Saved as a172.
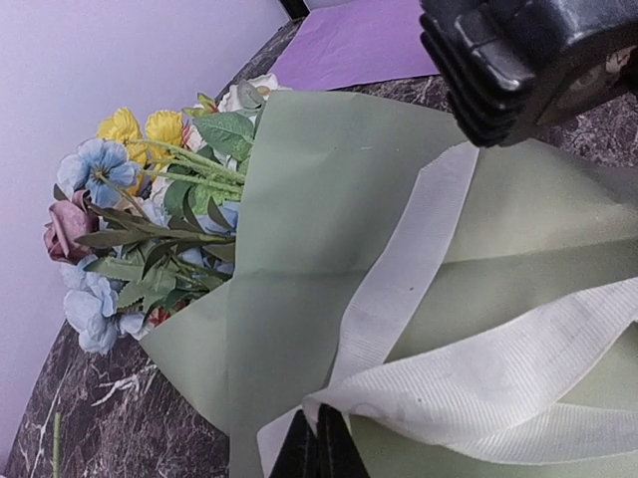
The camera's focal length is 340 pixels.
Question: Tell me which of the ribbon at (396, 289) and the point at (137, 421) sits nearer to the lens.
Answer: ribbon at (396, 289)

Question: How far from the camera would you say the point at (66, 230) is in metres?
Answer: 0.171

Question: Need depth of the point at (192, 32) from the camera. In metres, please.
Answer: 0.460

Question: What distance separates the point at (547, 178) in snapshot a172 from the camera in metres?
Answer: 0.137

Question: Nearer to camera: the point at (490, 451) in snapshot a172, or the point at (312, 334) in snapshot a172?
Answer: point at (490, 451) in snapshot a172

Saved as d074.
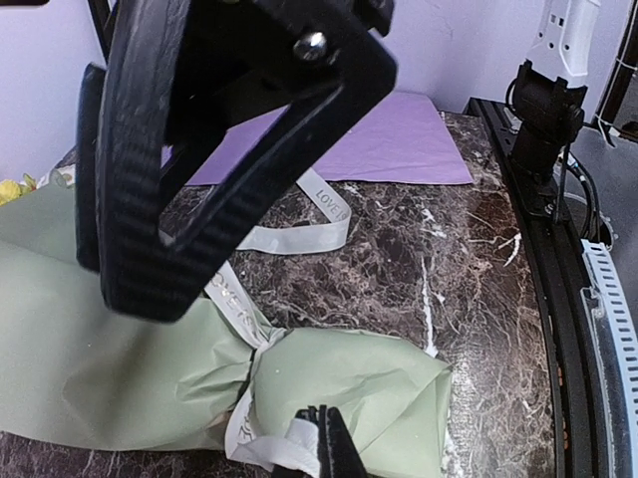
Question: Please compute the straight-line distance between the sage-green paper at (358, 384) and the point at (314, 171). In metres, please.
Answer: 0.278

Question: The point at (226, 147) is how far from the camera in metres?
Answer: 0.449

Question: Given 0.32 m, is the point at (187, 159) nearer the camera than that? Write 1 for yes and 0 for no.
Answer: 1

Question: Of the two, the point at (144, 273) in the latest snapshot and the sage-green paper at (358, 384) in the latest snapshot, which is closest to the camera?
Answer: point at (144, 273) in the latest snapshot

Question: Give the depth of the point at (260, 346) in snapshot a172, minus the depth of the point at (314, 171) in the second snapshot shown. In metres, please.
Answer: -0.226

